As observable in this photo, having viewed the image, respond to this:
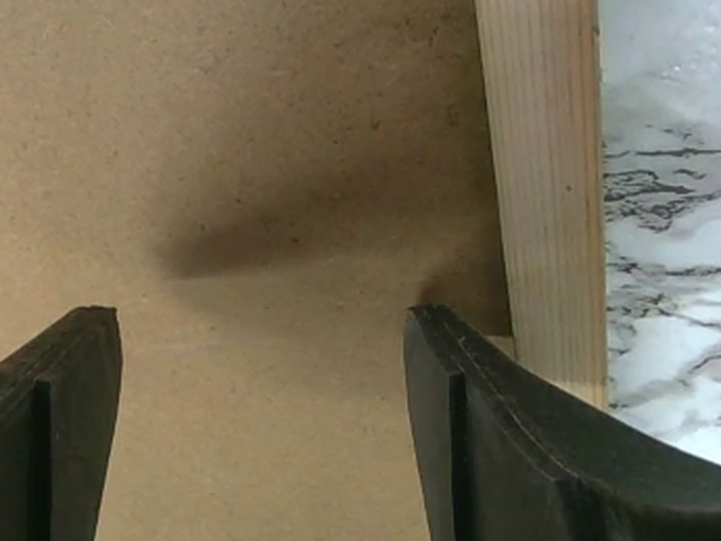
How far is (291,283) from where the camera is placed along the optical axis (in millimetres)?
165

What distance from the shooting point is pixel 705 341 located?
16.1 cm

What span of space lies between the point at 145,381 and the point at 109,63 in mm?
80

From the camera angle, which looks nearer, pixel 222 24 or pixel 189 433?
pixel 222 24

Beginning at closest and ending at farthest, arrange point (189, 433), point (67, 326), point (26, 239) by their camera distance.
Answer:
point (67, 326), point (26, 239), point (189, 433)

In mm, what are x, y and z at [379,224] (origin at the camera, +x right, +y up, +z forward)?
(3, 9, 153)

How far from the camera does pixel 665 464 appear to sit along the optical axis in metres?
0.078

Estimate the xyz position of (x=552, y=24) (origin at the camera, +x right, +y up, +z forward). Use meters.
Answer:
(0.027, 0.035, 0.116)

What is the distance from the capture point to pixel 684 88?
13.0cm

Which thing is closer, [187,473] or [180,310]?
[180,310]

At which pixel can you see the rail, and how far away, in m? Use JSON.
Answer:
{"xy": [531, 24], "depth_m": 0.117}

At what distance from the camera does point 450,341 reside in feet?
0.400

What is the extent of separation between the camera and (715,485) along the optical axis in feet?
0.234

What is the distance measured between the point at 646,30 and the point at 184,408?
130 mm

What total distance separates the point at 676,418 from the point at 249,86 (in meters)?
0.110

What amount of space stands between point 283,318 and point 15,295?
64 millimetres

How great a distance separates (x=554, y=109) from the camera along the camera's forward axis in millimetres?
124

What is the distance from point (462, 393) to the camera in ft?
0.345
